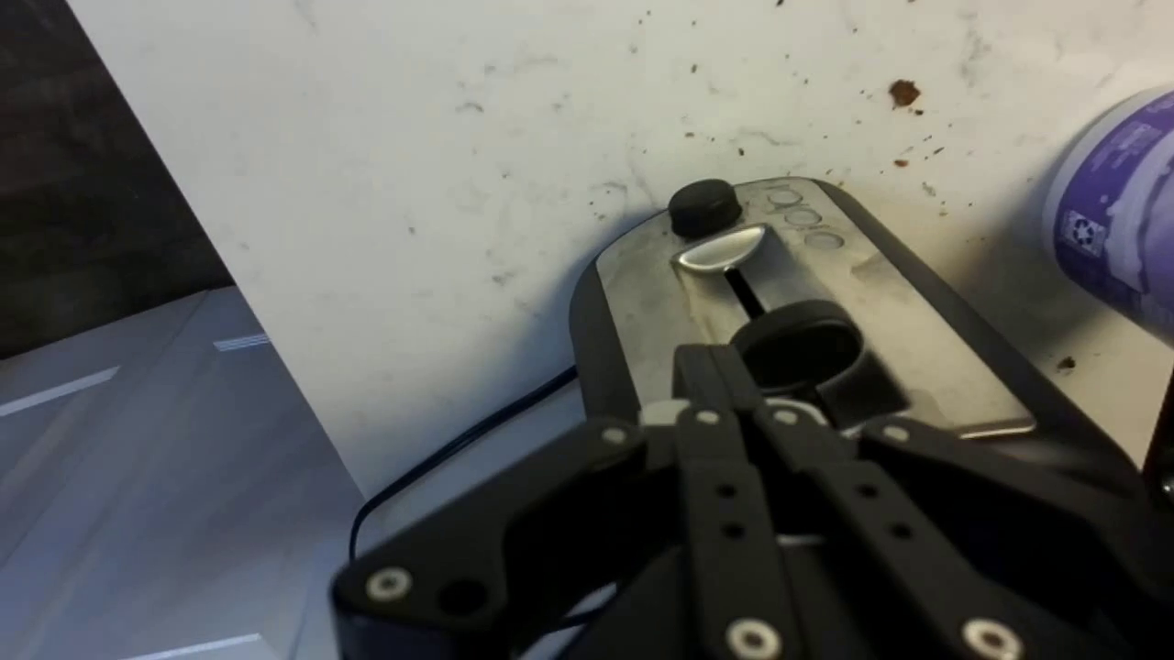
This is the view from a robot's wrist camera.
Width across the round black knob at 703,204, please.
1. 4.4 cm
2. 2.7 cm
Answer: 2
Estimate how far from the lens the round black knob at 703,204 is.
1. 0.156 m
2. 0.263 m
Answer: 2
